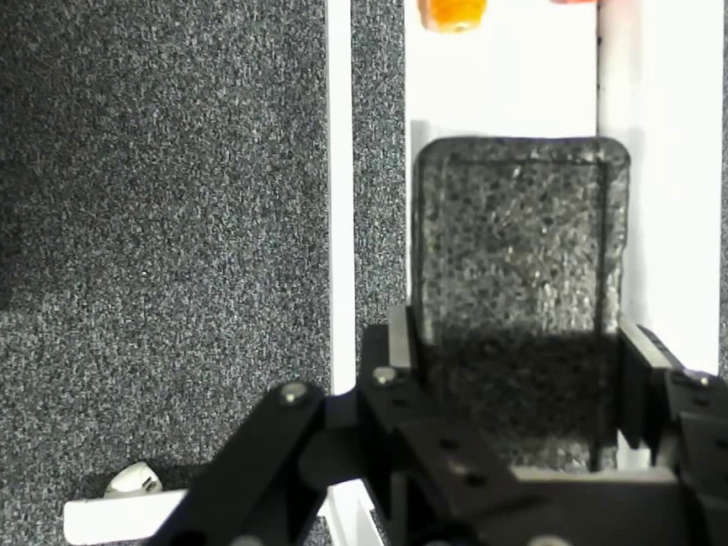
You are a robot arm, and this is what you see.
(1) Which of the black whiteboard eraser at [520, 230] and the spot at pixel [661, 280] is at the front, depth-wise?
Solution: The black whiteboard eraser at [520, 230], I think.
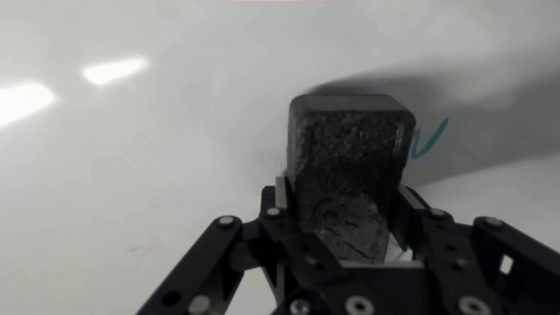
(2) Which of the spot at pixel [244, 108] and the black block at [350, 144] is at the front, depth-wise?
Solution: The black block at [350, 144], I think.
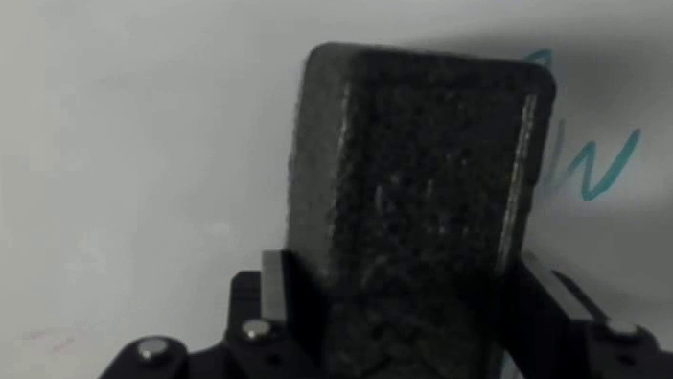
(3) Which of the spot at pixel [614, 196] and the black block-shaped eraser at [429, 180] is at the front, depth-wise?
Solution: The black block-shaped eraser at [429, 180], I think.
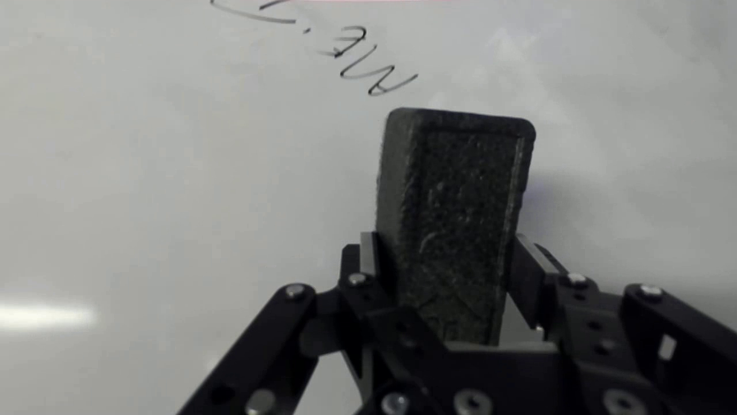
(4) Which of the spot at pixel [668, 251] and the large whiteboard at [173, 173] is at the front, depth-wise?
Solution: The large whiteboard at [173, 173], I think.
